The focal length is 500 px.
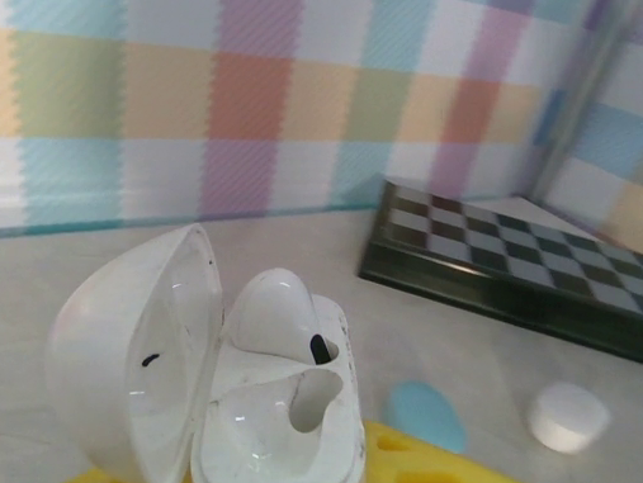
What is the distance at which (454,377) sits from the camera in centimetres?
39.3

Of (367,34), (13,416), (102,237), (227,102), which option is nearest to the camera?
(13,416)

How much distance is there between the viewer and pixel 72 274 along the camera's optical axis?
0.39 meters

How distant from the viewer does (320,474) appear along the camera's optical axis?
52mm

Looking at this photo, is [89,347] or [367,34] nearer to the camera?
[89,347]

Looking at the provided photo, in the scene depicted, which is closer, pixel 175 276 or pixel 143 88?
pixel 175 276

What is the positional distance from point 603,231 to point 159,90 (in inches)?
27.92

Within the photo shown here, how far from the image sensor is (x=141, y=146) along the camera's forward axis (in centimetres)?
48.1

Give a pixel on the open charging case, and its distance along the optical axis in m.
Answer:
[265, 426], 0.059 m

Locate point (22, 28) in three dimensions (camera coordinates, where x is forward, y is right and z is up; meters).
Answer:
(0.383, -0.238, 0.170)

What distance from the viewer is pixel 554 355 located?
0.45m

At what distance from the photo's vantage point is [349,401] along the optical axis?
0.06 metres

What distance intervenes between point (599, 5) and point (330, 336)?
0.87 m

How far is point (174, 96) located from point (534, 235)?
0.42 metres

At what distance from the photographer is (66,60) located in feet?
1.35

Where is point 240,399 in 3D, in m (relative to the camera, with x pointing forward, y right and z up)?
(0.062, -0.010, -0.020)

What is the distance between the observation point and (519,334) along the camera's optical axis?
0.47 metres

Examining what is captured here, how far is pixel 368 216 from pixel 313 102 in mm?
158
